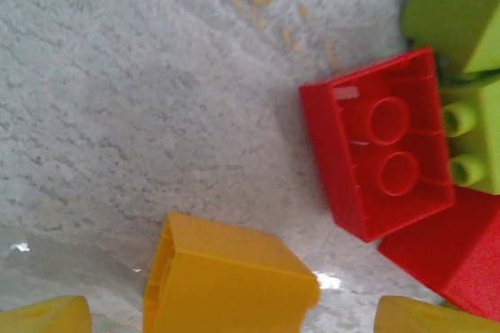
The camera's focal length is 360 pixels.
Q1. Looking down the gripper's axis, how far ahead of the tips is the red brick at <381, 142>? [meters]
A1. 0.025 meters

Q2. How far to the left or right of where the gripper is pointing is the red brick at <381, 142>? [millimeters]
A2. Right 41 millimeters

